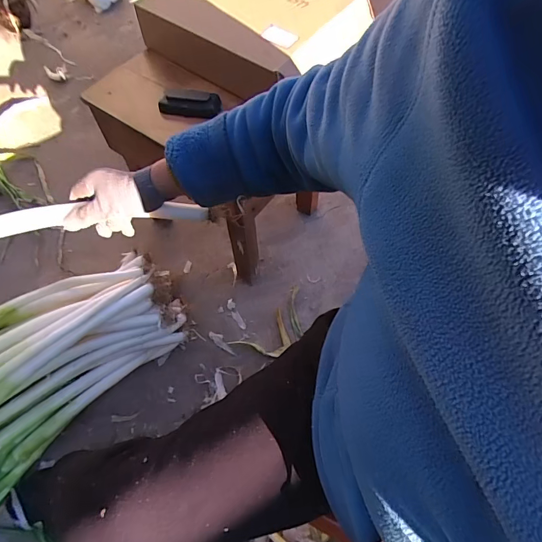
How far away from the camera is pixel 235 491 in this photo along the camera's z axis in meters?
0.369

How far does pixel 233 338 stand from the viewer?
2.931 feet

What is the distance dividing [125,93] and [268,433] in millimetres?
691

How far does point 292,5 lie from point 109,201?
545 mm

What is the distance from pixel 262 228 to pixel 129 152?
38.7cm

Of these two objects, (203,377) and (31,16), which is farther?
(31,16)

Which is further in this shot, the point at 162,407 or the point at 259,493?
the point at 162,407

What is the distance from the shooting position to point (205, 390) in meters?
0.840

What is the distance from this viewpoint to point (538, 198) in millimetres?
132

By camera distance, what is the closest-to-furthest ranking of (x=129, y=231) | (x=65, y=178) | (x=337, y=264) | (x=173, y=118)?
1. (x=129, y=231)
2. (x=173, y=118)
3. (x=337, y=264)
4. (x=65, y=178)

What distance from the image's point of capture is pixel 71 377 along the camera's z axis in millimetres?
762

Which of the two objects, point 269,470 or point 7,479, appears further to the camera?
point 7,479

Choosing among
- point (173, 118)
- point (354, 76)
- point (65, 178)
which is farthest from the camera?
point (65, 178)

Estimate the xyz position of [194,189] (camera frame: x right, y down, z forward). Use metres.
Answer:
(-0.088, -0.093, 0.440)

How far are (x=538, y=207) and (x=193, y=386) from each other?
81.0 centimetres

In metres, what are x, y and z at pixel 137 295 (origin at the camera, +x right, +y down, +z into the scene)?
(-0.263, 0.049, 0.744)

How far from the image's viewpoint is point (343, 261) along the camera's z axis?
0.994m

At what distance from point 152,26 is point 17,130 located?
0.863m

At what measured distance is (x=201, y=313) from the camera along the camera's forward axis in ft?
3.029

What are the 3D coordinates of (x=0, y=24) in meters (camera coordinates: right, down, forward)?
(-1.076, -0.977, 1.505)

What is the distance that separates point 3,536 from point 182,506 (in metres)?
0.617

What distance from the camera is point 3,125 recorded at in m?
1.314

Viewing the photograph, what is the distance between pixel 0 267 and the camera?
1057 millimetres
